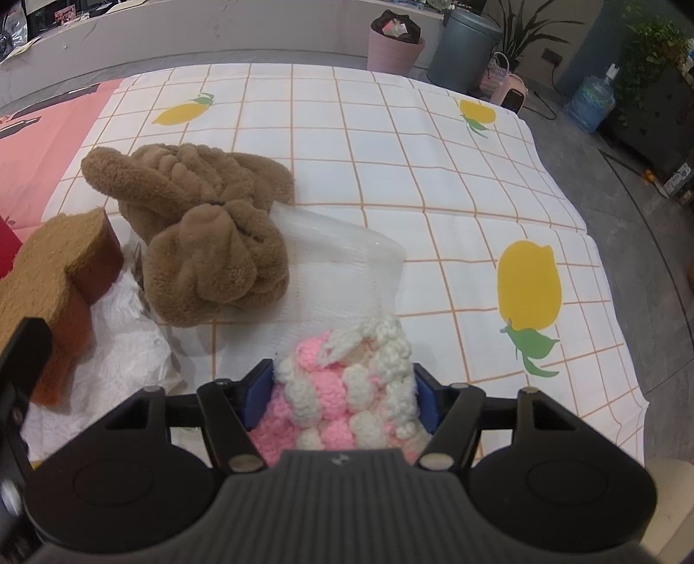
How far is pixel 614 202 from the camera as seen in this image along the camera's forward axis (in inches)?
44.68

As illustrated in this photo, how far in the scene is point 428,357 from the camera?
0.18m

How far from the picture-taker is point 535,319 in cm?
20.9

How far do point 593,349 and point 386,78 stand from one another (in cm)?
35.9

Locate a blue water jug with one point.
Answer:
(590, 102)

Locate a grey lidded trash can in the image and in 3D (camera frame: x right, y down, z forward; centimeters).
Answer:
(466,48), at (49.9, -98.8, 97.3)

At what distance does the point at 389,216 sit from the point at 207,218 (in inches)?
5.14

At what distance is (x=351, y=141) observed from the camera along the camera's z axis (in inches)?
10.04

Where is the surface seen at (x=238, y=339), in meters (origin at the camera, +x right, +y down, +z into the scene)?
(-0.057, 0.026, 0.167)

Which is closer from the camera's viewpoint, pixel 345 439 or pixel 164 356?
pixel 345 439

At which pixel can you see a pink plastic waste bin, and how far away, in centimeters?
(396, 47), 87.7 centimeters

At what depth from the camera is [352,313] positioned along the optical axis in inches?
7.32

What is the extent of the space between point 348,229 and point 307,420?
13.5 centimetres

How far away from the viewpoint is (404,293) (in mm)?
198

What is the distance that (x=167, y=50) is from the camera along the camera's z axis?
0.98m

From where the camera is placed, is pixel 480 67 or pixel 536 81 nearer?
pixel 480 67

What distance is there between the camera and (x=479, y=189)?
0.847 feet

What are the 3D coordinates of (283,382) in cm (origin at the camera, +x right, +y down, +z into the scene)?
(-2.3, 3.4, 11.7)

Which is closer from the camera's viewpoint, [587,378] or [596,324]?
[587,378]

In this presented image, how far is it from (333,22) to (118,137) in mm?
1292
